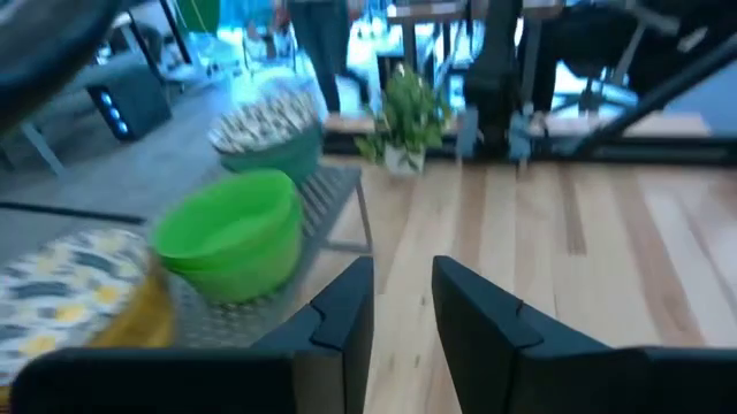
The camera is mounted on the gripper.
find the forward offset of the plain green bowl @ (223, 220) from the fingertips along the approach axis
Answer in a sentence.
Projected onto the approach axis, the distance from the fingertips to the plain green bowl @ (223, 220) comes to 8.8 inches.
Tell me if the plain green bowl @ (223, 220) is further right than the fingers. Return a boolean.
False
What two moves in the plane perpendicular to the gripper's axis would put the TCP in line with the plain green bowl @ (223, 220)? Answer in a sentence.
In the tool frame, pointing the fingers straight at the plain green bowl @ (223, 220) calls for a shift of 5.8 inches to the left and 2.8 inches down.
